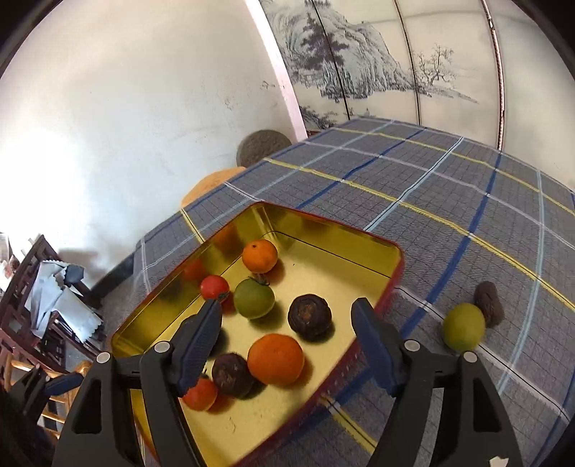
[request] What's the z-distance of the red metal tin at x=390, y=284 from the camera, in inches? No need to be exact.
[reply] 5
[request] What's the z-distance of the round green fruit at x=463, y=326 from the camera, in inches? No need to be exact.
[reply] 4
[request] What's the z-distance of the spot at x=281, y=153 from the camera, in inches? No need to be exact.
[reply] 19
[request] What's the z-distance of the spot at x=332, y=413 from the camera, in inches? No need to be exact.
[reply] 5
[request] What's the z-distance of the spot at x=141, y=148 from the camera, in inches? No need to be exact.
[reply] 46
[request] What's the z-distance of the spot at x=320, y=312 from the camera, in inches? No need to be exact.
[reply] 6
